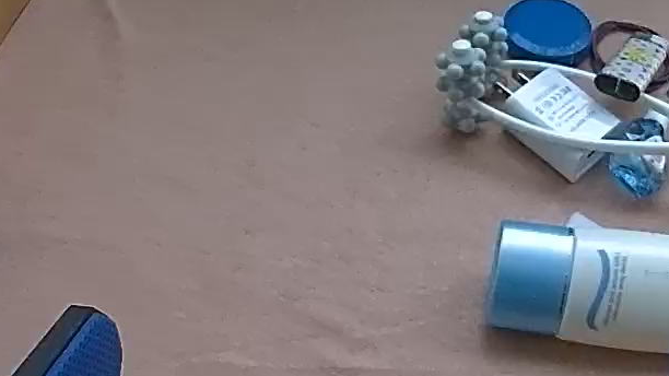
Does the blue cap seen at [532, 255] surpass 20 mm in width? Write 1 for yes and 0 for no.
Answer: 1
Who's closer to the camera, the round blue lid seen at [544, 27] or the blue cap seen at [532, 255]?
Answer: The blue cap.
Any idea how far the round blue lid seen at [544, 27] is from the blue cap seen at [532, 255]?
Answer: 0.152 m.
